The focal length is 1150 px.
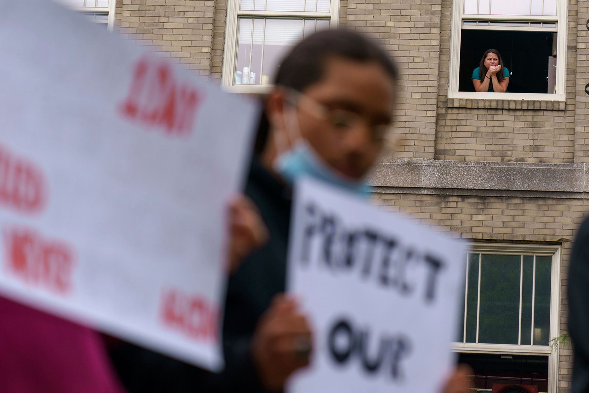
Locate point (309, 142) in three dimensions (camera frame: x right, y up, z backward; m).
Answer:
(0.03, 0.12, -2.57)

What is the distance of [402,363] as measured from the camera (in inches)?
99.9

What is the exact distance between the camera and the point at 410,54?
41.4 feet

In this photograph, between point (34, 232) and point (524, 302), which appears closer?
point (34, 232)

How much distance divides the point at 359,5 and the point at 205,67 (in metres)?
1.85

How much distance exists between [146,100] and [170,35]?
1122 cm

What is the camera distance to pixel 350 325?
7.96 ft

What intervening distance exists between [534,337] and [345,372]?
10.1 m

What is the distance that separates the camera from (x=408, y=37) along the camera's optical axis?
12646 mm

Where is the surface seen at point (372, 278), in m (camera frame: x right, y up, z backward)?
(0.17, -0.18, -2.50)

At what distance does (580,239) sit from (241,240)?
99 cm

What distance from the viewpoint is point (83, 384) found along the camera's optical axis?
1.98 meters

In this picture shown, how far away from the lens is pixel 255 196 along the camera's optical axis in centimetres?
260

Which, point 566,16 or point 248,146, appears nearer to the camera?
point 248,146

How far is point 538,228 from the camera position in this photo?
12156 mm

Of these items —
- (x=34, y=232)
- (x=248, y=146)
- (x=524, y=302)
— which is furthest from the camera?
(x=524, y=302)

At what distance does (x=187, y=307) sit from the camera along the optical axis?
2088mm

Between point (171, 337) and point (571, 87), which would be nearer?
point (171, 337)

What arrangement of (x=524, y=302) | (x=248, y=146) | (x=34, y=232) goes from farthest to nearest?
(x=524, y=302) → (x=248, y=146) → (x=34, y=232)

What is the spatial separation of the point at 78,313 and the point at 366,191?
99 centimetres

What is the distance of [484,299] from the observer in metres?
12.3

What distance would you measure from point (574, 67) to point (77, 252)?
11.3 meters

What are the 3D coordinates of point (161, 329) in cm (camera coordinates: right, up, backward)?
(-23, -23, -202)
